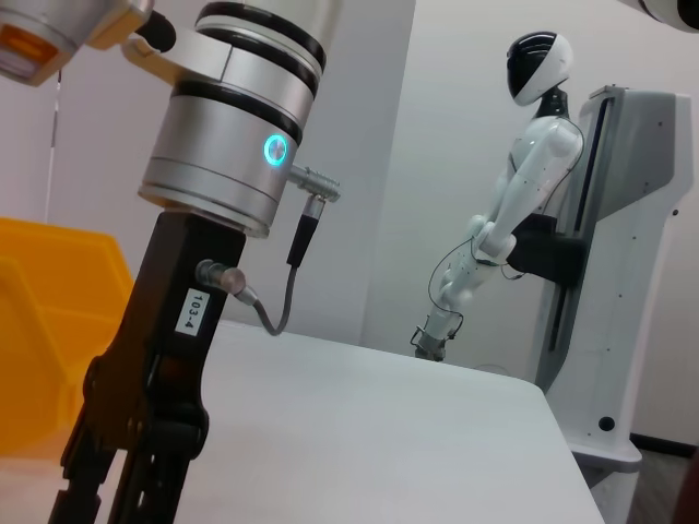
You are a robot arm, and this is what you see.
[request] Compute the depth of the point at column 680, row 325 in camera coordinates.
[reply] 8.9 feet
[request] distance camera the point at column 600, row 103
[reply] 6.2 feet
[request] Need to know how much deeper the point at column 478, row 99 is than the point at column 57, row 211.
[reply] 5.3 feet
